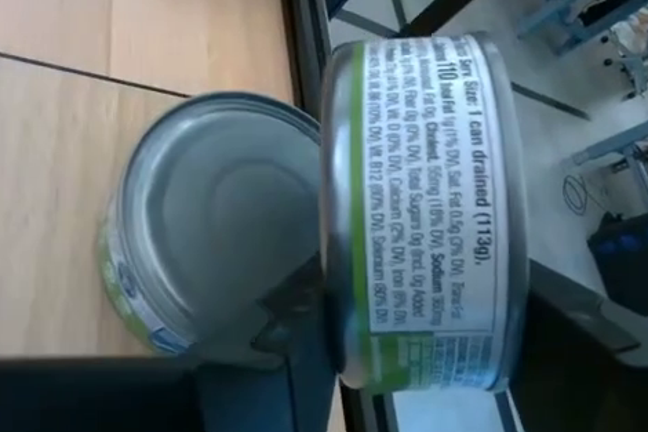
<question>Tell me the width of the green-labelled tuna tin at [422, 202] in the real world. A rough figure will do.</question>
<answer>0.03 m.</answer>
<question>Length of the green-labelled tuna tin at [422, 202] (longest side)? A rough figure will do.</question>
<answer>0.07 m.</answer>
